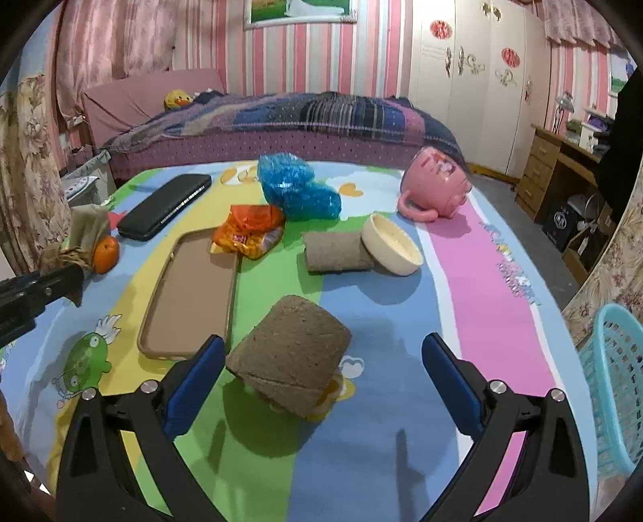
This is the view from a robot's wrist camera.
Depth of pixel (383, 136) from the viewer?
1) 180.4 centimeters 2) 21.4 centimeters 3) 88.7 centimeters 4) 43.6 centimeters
3)
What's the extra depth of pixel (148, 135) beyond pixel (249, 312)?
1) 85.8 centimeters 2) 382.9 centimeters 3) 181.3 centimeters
1)
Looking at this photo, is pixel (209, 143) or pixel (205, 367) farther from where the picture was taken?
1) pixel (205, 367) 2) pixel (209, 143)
2)
